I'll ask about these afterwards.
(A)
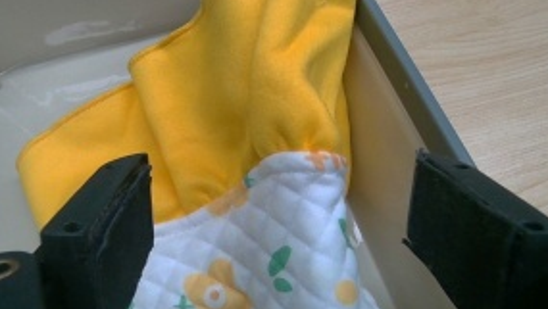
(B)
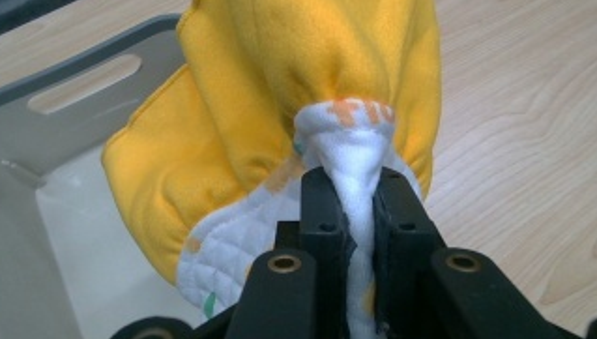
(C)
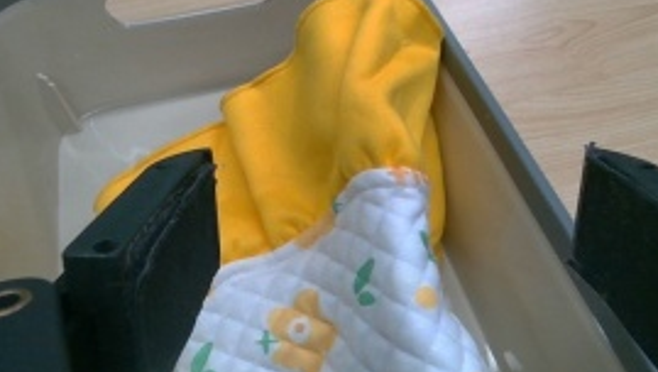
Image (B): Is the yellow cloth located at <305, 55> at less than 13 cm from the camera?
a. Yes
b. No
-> a
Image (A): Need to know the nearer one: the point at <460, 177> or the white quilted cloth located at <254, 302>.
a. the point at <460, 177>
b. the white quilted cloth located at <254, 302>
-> a
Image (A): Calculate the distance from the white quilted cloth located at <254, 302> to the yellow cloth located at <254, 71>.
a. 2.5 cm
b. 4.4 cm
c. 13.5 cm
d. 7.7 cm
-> d
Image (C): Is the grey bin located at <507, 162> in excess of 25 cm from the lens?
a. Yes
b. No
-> b
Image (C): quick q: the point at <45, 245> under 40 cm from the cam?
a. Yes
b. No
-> a
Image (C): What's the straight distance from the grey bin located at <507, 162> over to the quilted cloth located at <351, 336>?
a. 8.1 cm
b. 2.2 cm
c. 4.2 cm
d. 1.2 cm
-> a
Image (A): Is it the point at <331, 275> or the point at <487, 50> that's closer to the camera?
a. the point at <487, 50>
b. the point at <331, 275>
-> b
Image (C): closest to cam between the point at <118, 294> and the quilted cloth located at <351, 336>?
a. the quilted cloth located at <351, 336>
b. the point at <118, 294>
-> b
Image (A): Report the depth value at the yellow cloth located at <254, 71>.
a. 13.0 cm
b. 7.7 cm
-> a
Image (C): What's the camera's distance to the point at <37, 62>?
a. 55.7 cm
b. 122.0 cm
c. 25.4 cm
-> c
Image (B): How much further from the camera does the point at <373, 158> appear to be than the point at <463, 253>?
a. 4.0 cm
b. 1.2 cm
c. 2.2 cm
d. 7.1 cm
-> c
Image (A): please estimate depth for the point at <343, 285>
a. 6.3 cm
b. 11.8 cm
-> b
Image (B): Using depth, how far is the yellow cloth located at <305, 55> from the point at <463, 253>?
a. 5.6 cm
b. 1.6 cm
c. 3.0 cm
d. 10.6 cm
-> a
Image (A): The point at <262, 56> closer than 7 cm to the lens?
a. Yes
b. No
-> b
